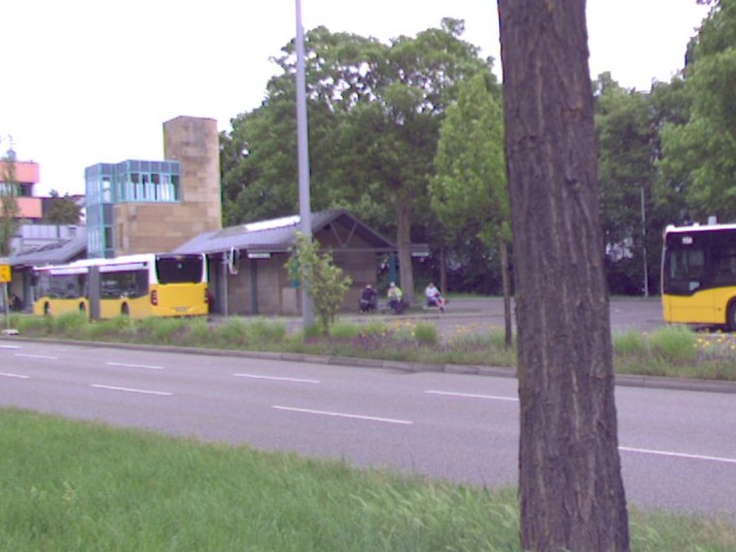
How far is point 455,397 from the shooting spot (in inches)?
629

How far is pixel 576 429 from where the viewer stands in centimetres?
1157

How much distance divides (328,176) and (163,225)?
22644 millimetres

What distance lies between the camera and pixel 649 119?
59.7 metres

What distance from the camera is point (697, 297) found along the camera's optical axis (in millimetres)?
26785

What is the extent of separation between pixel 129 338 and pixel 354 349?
39.1 feet

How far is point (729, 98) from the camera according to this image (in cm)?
3077

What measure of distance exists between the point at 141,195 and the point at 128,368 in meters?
39.7

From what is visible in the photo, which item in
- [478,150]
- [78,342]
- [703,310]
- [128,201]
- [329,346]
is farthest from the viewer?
[128,201]

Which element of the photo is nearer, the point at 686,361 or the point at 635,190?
the point at 686,361

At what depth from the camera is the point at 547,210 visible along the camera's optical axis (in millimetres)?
3933

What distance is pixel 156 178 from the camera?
64284 mm

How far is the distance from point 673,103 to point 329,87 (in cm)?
2027

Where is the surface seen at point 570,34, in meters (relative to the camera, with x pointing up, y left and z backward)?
(0.93, -0.80, -3.98)

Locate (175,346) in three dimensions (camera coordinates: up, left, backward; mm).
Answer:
(-1955, 5352, -30499)

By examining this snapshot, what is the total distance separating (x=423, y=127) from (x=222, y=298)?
634 inches

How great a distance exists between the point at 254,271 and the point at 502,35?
47.4m

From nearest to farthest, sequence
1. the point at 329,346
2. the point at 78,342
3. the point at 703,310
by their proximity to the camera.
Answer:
the point at 329,346 → the point at 703,310 → the point at 78,342

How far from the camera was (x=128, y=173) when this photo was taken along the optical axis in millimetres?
63408

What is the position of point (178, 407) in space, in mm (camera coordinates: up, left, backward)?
(-1833, 2653, -15324)

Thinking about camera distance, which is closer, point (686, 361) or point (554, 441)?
point (554, 441)

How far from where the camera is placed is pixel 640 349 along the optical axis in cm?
1876

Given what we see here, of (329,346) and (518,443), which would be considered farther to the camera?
(329,346)
